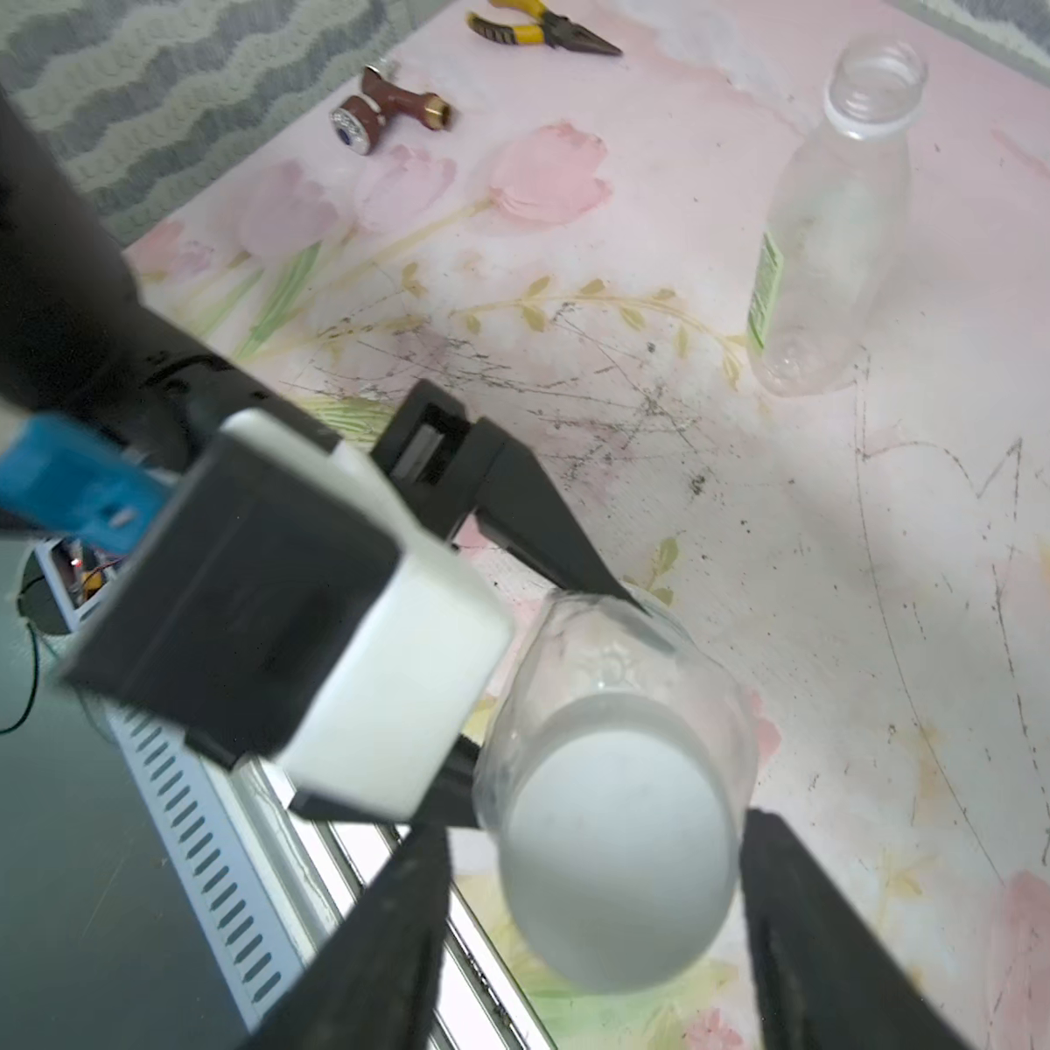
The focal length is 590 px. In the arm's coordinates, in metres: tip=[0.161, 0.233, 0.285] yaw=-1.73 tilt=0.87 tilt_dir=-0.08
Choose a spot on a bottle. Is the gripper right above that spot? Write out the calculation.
Bottle: pixel (845, 184)
Going straight down, the gripper lands at: (593, 848)
Error right in the picture ≈ 0.108 m
Error up in the picture ≈ 0.248 m
Picture right, in the arm's axes = (cos(yaw), sin(yaw)) = (cos(-1.73), sin(-1.73)) = (-0.159, -0.987)
Picture up, in the arm's axes = (-sin(yaw), cos(yaw)) = (0.987, -0.159)
Move = error right × picture right + error up × picture up = 0.108 × (-0.159, -0.987) + 0.248 × (0.987, -0.159) = (0.228, -0.146) m
Target = tip + move = (0.161, 0.233) + (0.228, -0.146) = (0.389, 0.087) m
Distance to move = √(0.228² + (-0.146)²) = 0.271 m
Lined up (within 0.02 m)? 0.271 ≥ 0.02, so no
